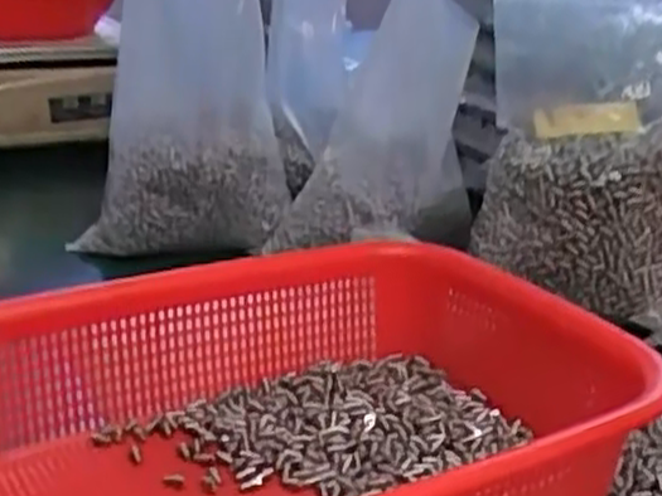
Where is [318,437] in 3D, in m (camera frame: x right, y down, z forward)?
(-0.006, 0.091, 0.443)

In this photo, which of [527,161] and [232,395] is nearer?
[232,395]

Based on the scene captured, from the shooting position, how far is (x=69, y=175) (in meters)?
0.97

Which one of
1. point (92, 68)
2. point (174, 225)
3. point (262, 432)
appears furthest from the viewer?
point (92, 68)

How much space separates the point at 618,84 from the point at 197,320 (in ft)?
0.90

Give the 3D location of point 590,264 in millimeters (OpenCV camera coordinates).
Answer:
(154, 10, 558)

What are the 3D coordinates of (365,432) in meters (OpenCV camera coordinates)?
(0.017, 0.090, 0.453)

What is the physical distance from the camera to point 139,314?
0.46 m

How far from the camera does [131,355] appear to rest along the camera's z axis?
0.46 metres

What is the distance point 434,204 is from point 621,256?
0.13 meters

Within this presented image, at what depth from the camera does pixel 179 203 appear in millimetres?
673

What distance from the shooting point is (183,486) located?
16.16 inches

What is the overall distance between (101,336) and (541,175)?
0.904 feet

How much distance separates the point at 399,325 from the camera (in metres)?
0.52

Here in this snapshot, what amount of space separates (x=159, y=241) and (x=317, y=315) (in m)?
0.23

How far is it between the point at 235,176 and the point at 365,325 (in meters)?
0.19

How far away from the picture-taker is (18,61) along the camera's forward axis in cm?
96.1

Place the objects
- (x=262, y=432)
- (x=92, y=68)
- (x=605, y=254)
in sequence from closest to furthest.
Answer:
(x=262, y=432) < (x=605, y=254) < (x=92, y=68)

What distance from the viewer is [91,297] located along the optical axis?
0.44m

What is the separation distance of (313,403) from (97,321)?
4.51 inches

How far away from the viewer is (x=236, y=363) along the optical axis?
19.39 inches

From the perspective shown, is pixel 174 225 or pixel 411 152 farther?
pixel 174 225

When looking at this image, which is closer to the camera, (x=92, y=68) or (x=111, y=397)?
(x=111, y=397)
